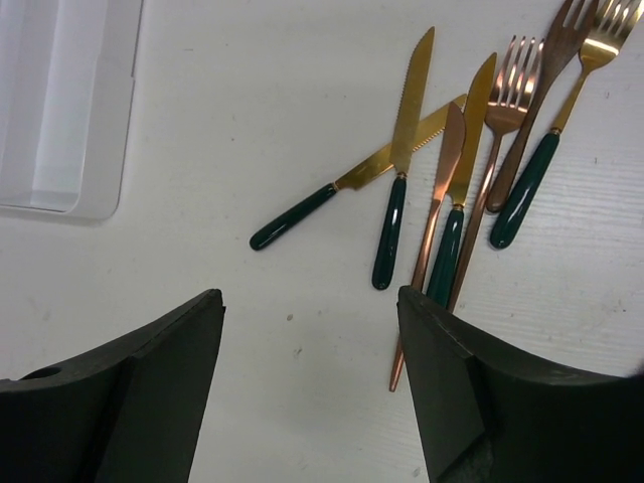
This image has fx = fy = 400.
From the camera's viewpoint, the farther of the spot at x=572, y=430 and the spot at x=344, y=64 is the spot at x=344, y=64.
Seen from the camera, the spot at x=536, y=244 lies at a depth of 267mm.
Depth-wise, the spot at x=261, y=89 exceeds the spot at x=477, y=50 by 45mm.
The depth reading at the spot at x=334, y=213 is 306mm.
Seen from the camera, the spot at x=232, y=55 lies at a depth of 339mm.
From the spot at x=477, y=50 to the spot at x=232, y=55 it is 198mm.
